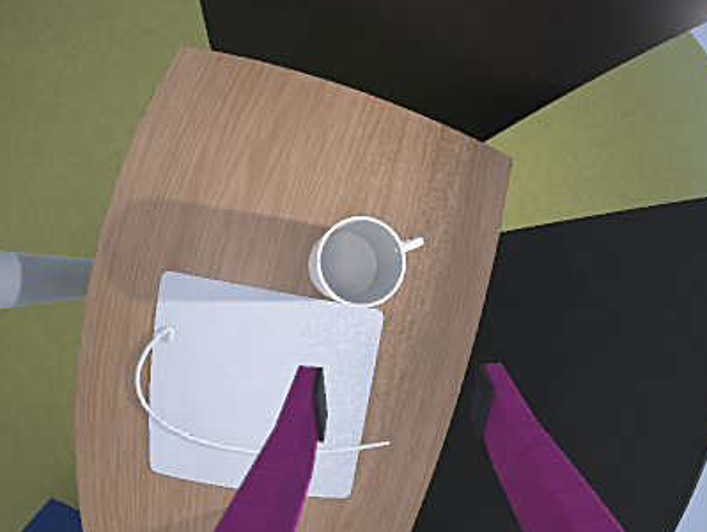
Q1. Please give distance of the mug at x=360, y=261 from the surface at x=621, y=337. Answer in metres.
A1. About 0.435m

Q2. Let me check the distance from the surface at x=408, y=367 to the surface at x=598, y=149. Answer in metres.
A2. About 1.971m

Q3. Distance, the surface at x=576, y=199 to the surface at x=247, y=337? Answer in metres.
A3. About 1.794m

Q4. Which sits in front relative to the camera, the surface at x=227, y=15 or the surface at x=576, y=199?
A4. The surface at x=227, y=15

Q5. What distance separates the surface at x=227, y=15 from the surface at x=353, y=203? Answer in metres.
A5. About 0.349m

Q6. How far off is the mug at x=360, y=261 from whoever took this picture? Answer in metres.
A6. About 0.414m

